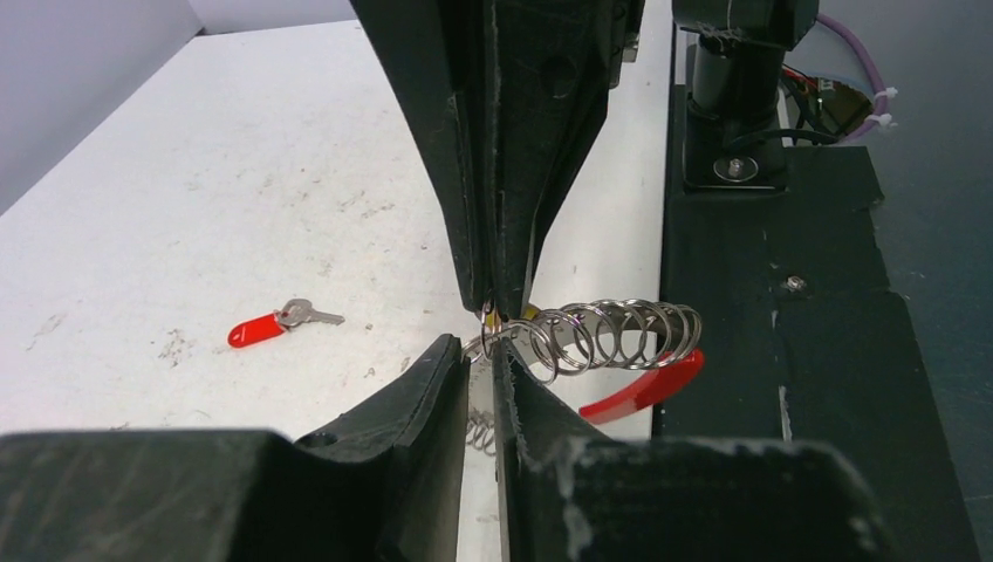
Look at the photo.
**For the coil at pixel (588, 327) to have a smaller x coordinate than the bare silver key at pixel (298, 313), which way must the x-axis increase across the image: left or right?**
left

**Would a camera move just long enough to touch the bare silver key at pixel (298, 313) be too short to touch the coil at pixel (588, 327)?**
no

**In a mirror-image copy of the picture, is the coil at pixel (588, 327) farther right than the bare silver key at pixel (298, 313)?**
no

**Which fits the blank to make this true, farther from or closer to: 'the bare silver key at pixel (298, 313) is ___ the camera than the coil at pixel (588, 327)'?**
farther from

